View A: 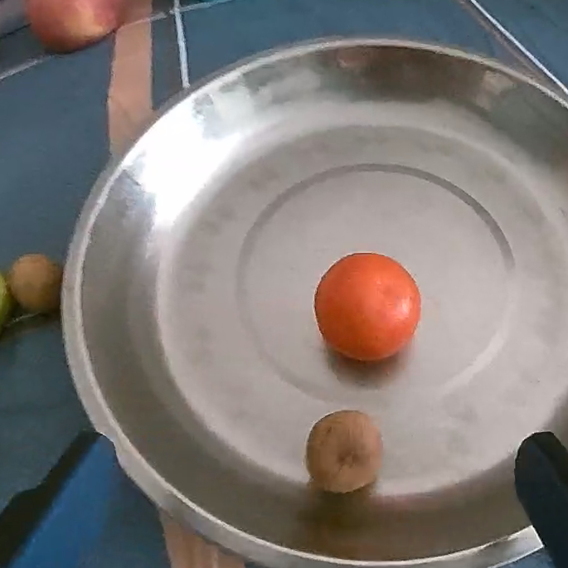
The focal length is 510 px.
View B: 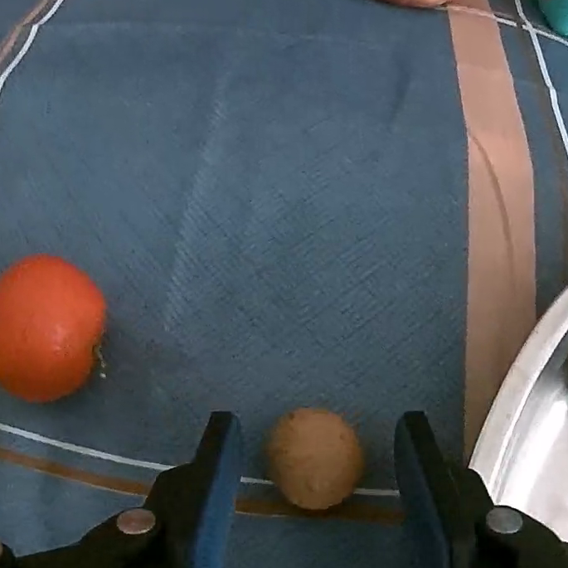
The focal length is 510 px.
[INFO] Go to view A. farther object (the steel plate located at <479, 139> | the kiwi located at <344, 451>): the steel plate
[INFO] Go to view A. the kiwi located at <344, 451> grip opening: 2.4 cm
